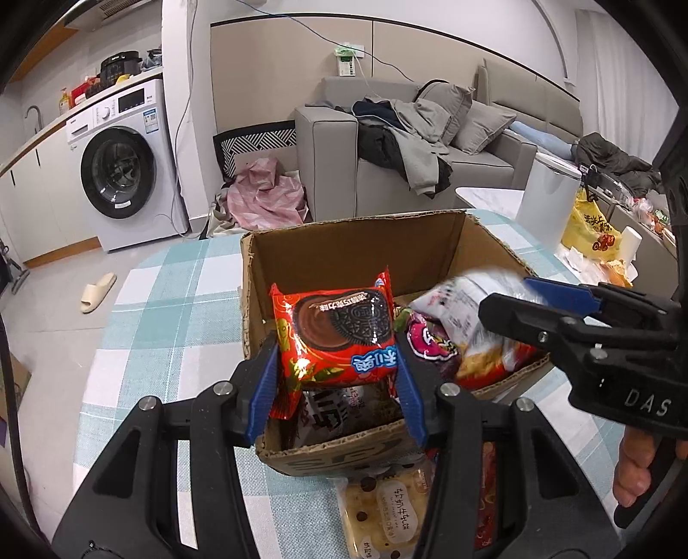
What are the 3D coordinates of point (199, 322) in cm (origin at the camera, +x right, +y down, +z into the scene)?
(-15.3, 5.8, 26.2)

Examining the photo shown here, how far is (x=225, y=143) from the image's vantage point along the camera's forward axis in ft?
5.001

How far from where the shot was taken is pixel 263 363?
0.091 m

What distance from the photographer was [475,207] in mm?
700

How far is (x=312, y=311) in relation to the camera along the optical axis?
11.4 cm

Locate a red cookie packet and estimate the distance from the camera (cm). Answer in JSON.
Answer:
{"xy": [340, 336], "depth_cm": 10.7}

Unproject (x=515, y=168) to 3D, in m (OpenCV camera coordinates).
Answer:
(1.119, -0.632, 1.297)

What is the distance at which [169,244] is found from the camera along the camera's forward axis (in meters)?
1.228

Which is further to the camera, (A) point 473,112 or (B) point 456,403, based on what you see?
(A) point 473,112

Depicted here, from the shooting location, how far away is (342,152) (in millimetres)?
1017

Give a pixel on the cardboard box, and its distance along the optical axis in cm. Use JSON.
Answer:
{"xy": [357, 241], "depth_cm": 21.5}

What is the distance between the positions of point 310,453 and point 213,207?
146.2 centimetres

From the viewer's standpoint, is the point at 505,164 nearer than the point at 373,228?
No

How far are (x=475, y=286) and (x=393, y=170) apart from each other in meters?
1.067

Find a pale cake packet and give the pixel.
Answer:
(387, 512)

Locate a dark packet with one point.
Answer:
(336, 409)

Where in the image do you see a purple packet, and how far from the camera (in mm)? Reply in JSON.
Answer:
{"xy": [426, 344], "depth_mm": 135}

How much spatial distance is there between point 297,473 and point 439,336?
0.396 feet

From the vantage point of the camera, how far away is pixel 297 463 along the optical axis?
0.302 feet

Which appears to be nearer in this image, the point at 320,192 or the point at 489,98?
the point at 320,192

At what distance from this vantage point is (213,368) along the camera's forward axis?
0.717 feet

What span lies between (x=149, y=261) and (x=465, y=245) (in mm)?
438
